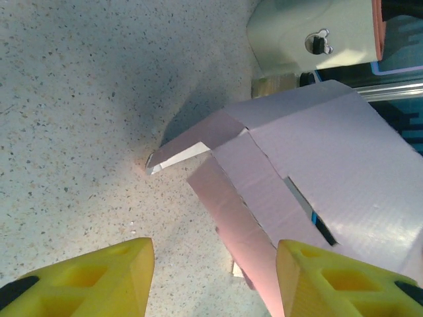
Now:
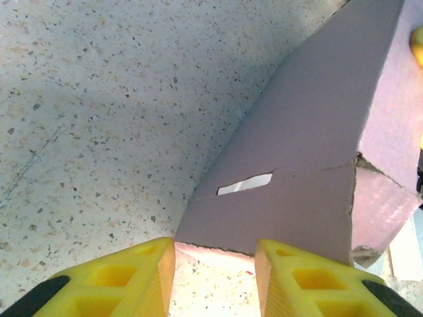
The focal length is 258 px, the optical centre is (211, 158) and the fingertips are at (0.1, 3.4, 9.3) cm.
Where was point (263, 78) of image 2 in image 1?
[180, 110]
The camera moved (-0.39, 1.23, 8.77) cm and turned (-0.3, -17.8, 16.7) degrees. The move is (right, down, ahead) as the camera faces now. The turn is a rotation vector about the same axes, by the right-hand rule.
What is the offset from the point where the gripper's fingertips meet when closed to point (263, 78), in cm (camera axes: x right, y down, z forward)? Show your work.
In image 1: (180, 110)
Lens distortion: small
With the camera's turn undone = (180, 110) rotated by (0.3, 17.8, -16.7) degrees = (247, 108)
Shift in y = 108 − 78 = 30 px
Pixels from centre = 108 − 158 = -50 px
Depth = (focal length × move down − pixels from centre × move ahead) / shift = (258 × 1.23 − (-50) × 8.77) / 30 = (317.34 − (-438.5)) / 30 = 755.84 / 30 = 25.2 cm
Right of the camera = (x − centre x) × depth / focal length = (263 − 211) × 25.2 / 258 = 5.1 cm
Down from the camera = (y − centre y) × depth / focal length = (78 − 158) × 25.2 / 258 = -7.8 cm
Offset = (right, down, depth) − fingertips = (5.1, -7.8, 25.2) − (0.1, 3.4, 9.3) = (5.0, -11.2, 15.9) cm
If I closed now, would that point be between the fingertips? no
